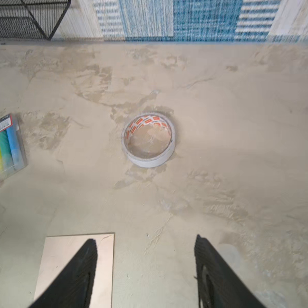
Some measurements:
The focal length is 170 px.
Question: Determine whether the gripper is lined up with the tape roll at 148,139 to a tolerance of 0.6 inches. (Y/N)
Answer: N

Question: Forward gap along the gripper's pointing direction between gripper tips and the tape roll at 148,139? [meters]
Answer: 0.228 meters ahead.

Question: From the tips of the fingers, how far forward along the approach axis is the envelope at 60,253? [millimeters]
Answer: That'd be 106 millimeters.

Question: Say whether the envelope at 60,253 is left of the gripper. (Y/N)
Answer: Y

